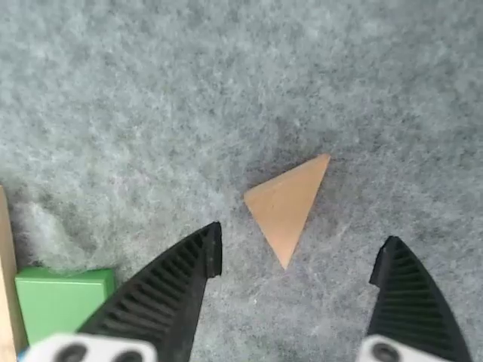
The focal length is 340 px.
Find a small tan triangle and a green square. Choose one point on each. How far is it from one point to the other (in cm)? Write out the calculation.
Small tan triangle: at (288, 199), depth ≈ 12.4 cm
Green square: at (61, 298), depth ≈ 13.4 cm
Gap in the image plane ≈ 9.6 cm
Depth gap = 13.4 - 12.4 = 1.0 cm
Straight-line distance = √(gap in the image plane² + depth gap²) = √(9.6² + 1.0²) = 9.7 cm
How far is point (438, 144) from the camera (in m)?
0.127
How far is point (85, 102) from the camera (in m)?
0.120
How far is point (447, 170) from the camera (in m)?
0.130
